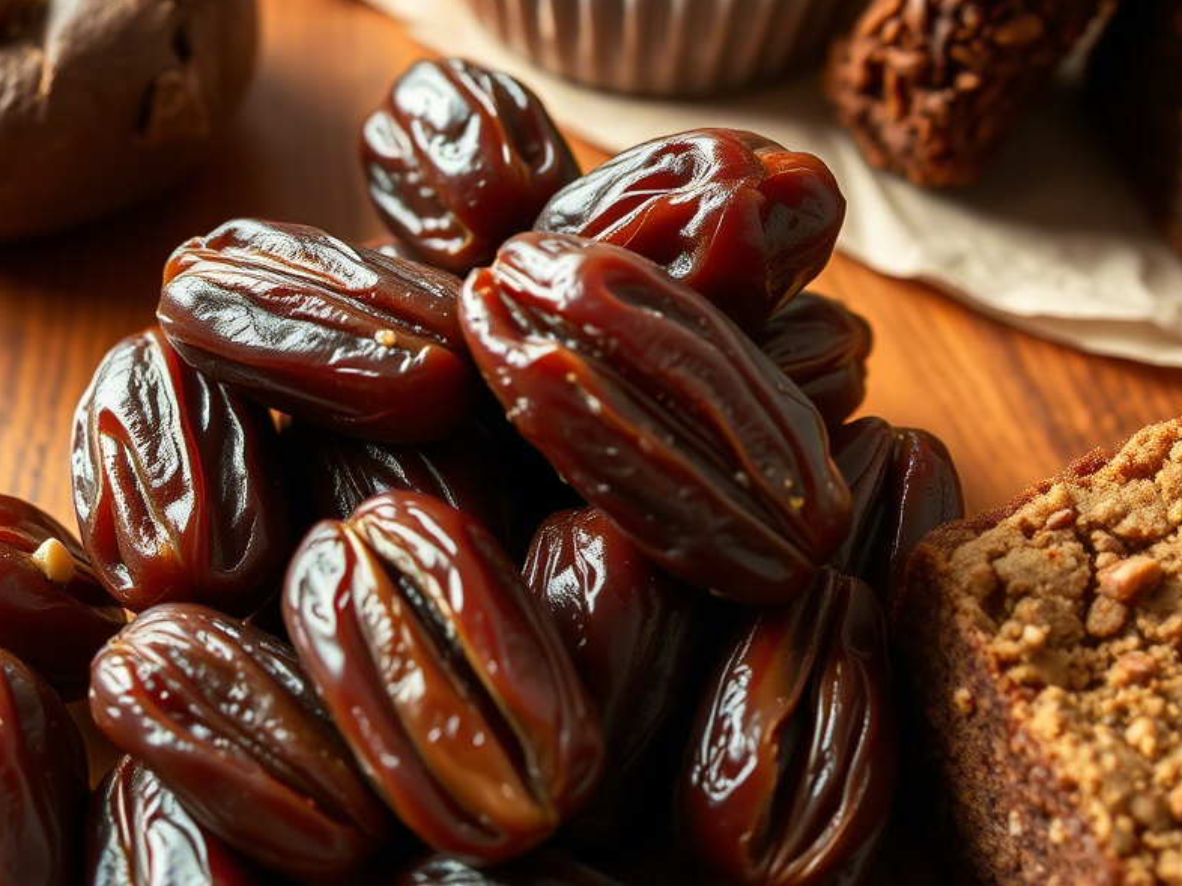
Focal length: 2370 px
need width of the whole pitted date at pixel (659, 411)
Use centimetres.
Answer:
Approximately 2.2 cm
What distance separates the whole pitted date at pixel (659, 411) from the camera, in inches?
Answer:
Approximately 9.2 in
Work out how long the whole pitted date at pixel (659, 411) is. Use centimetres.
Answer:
Approximately 4.4 cm
